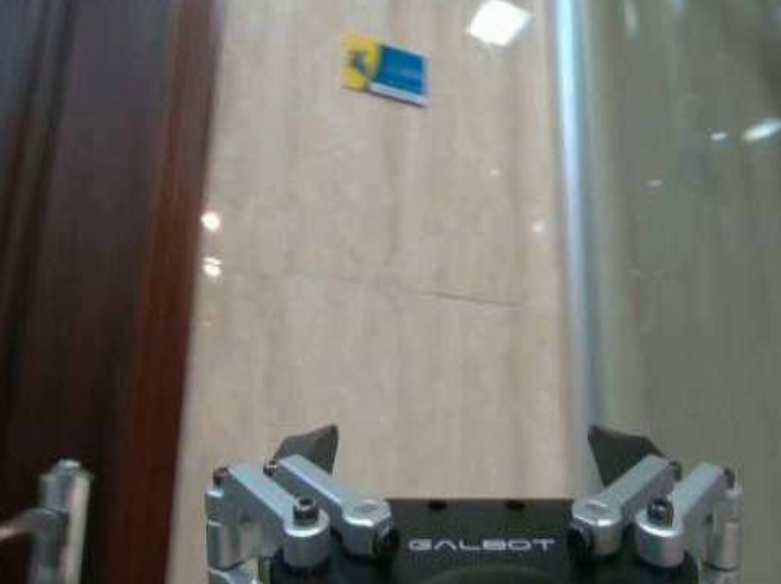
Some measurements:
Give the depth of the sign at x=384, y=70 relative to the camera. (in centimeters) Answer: 74.2 centimeters from the camera.
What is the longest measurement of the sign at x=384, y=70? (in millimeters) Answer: Maybe 116 millimeters.
